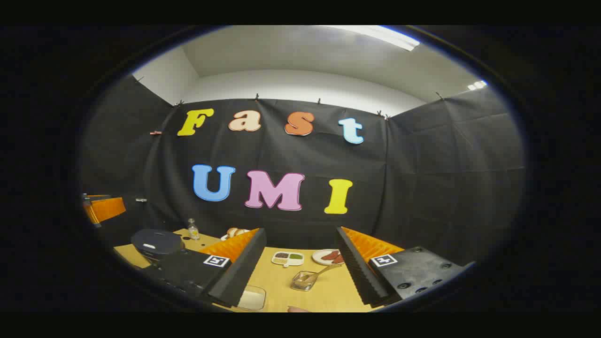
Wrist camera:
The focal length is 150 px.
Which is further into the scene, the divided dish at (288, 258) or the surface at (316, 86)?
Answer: The surface at (316, 86)
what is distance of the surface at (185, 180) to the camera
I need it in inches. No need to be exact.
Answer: Roughly 33 in
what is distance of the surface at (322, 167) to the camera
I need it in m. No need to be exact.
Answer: Roughly 0.96 m
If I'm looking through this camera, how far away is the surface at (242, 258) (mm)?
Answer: Roughly 80 mm
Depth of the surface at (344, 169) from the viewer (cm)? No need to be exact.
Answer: Roughly 97 cm
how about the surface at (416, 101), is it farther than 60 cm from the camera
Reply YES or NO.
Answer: YES
